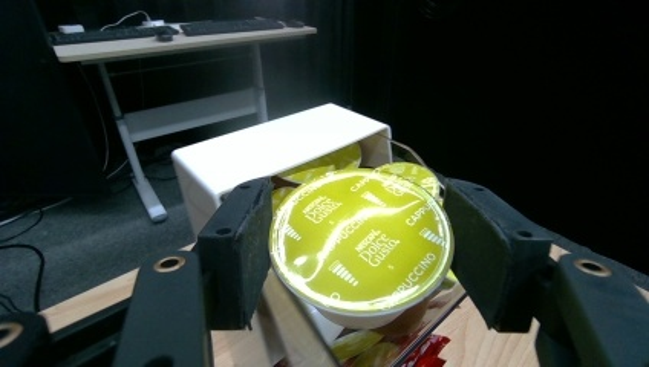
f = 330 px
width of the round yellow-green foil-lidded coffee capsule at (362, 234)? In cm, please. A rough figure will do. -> 5 centimeters
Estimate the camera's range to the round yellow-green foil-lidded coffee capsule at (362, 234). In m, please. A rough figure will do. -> 0.09 meters
